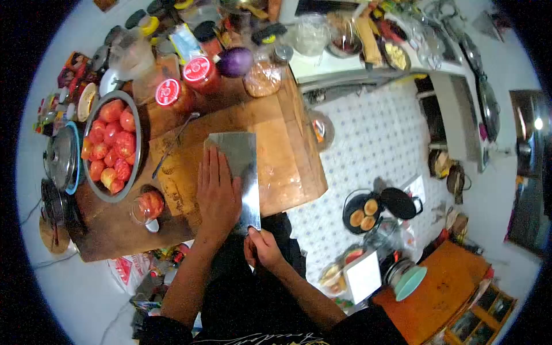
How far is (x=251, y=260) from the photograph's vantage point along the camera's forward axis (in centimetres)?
35.7

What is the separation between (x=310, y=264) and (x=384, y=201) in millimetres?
787

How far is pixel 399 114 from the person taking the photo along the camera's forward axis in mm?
1225

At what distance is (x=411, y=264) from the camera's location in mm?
1067

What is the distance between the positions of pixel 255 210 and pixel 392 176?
131.5 cm

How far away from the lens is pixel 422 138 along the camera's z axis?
1.285 m

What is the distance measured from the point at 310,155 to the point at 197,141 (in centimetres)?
31.6

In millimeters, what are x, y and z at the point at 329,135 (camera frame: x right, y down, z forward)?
(259, -246, 1032)

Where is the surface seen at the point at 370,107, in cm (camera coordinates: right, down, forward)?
(65.2, -53.5, 120.0)

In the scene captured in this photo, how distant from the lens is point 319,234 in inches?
50.18

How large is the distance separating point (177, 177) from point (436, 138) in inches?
80.53

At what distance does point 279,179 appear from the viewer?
1.540 ft

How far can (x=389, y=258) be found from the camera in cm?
119.7

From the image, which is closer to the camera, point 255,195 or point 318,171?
point 255,195

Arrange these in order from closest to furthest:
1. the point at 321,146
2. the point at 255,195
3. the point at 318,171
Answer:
the point at 255,195 → the point at 318,171 → the point at 321,146

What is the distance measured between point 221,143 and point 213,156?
30 millimetres

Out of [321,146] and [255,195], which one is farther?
[321,146]

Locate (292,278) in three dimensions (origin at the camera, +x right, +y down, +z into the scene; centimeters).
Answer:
(1.3, 23.6, 35.9)

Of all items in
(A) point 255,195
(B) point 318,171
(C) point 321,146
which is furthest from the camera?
(C) point 321,146

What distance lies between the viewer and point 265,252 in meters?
0.355

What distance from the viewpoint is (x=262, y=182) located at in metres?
0.464

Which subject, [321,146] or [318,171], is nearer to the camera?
[318,171]

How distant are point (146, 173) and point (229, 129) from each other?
0.299 m
